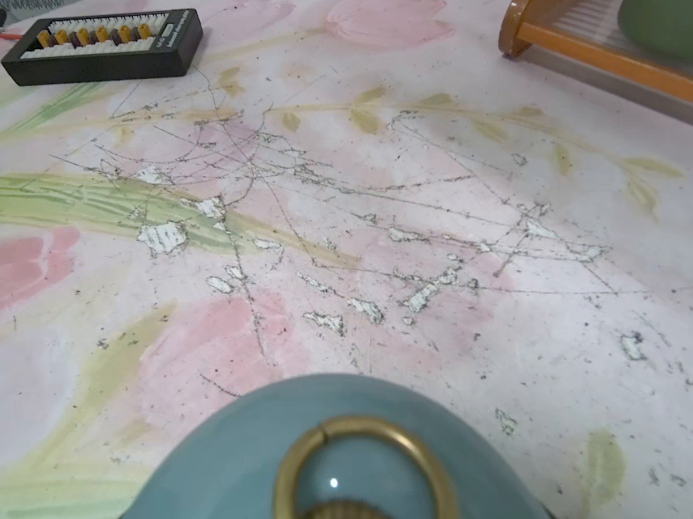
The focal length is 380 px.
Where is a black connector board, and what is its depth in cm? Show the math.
Location: (97, 59)
Edges: (6, 54), (200, 41)
Size in pixels = sqrt((200 - 6)^2 + (54 - 41)^2) = 194 px
Physical size: about 15.0 cm
Depth = focal length * physical size / size in pixels = 380 * 15.0 / 194 = 29.4 cm
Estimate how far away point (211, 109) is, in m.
0.271
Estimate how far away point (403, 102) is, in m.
0.259
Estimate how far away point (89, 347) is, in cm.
17.5
